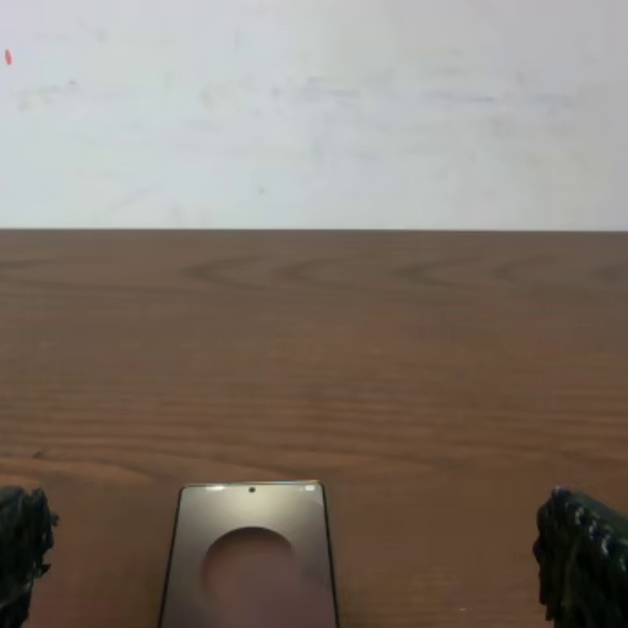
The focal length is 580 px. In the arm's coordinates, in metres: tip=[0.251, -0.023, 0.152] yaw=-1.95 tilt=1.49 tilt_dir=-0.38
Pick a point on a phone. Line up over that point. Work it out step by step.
Phone: at (249, 574)
Going straight down, the gripper lands: below the picture
Offset right in the picture ≈ -0.014 m
Offset up in the picture ≈ 0.101 m
Picture right, in the arm's axes = (cos(yaw), sin(yaw)) = (cos(-1.95), sin(-1.95)) = (-0.370, -0.929)
Picture up, in the arm's axes = (-sin(yaw), cos(yaw)) = (0.929, -0.370)
Move = offset right × picture right + offset up × picture up = -0.014 × (-0.370, -0.929) + 0.101 × (0.929, -0.370) = (0.099, -0.024) m
Goal = tip + move = (0.251, -0.023) + (0.099, -0.024) = (0.350, -0.047) m
Length of the move = √(0.099² + (-0.024)²) = 0.102 m
Already lined up (within 0.02 m)? 0.102 ≥ 0.02, so no
